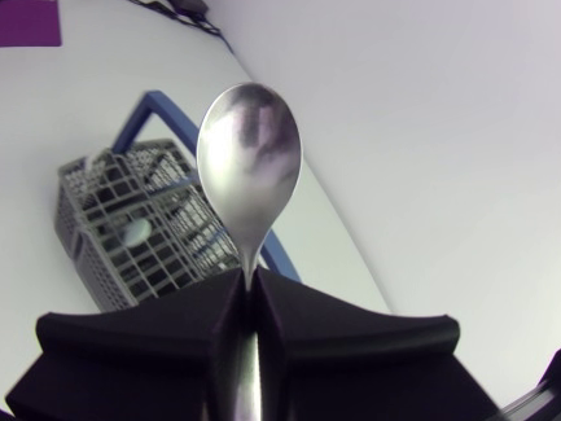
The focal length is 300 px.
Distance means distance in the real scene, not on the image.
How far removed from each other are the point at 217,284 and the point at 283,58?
0.82 metres

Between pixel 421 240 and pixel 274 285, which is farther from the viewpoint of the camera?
pixel 421 240

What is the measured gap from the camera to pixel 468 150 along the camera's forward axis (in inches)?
21.20

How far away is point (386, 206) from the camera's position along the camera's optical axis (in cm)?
68.5

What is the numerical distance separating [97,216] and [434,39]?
2.300ft

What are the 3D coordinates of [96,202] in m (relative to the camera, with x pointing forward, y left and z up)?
(0.223, 0.161, 0.005)

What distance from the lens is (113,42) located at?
0.50 meters

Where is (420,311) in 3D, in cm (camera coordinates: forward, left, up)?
(67.2, -36.5, -26.2)

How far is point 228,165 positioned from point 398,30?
0.67 m

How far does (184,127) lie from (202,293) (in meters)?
0.17

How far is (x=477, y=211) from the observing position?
55.1cm

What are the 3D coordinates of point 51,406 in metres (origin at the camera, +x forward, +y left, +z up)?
(0.026, 0.033, -0.030)

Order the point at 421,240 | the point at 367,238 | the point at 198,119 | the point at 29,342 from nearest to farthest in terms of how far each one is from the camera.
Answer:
the point at 29,342 → the point at 198,119 → the point at 421,240 → the point at 367,238

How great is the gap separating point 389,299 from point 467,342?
0.26 m

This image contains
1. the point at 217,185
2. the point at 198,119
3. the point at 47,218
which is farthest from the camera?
the point at 198,119

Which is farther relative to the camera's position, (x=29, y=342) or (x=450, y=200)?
(x=450, y=200)

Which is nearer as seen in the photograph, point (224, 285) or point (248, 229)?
point (224, 285)

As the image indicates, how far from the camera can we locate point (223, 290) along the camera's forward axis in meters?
0.07

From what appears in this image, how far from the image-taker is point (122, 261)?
0.22 metres

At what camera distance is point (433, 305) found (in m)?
0.65

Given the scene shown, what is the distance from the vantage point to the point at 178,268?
9.85 inches

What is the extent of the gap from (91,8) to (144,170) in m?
0.62

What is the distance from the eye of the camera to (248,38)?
810 mm
